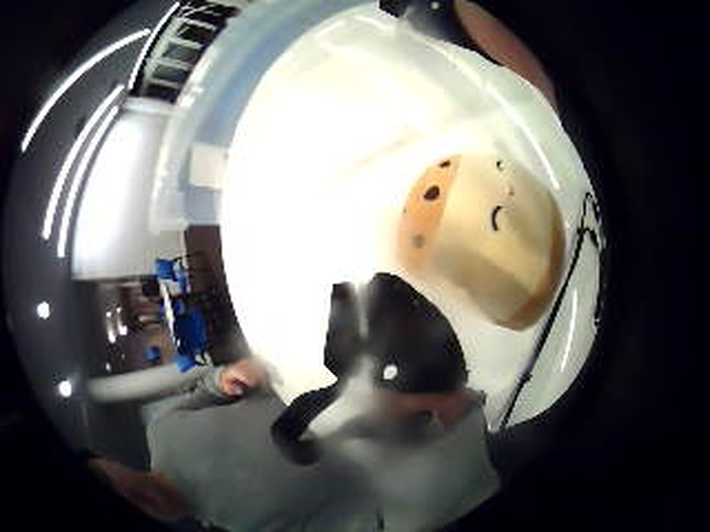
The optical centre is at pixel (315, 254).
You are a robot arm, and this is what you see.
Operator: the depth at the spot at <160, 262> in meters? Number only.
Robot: 1.96
